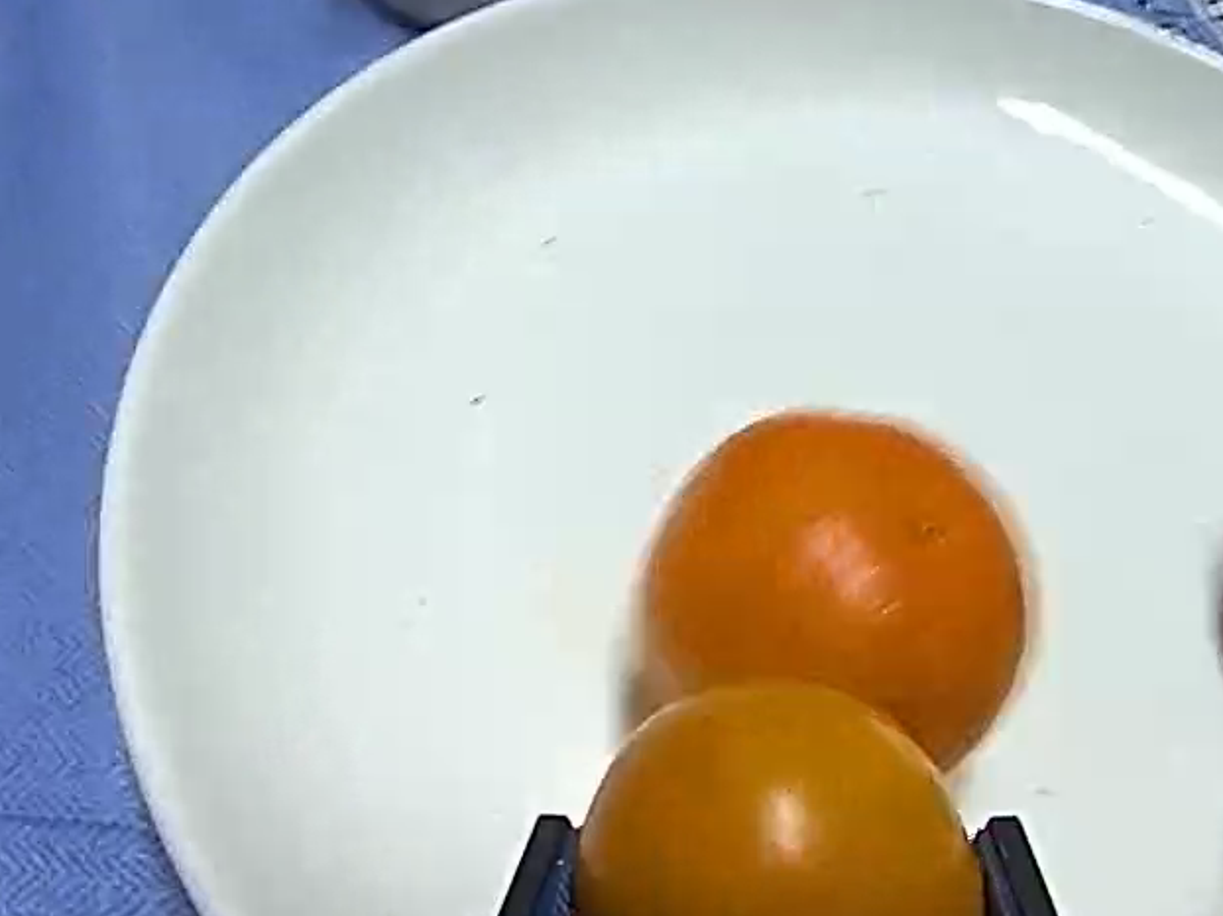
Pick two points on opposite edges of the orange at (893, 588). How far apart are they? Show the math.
Physical span ≈ 4.5 cm
Edges: (658, 526), (1027, 624)
Span in pixels = √((1027 - 658)² + (624 - 526)²) = 382 px
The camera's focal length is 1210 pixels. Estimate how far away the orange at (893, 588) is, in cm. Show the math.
Distance = focal length × physical span / span in pixels = 1210 × 4.5 / 382 = 14.3 cm
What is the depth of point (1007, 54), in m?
0.24
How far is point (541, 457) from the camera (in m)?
0.19
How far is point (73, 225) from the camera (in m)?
0.21
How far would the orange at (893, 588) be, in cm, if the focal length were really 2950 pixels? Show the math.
Distance = focal length × physical span / span in pixels = 2950 × 4.5 / 382 = 34.8 cm
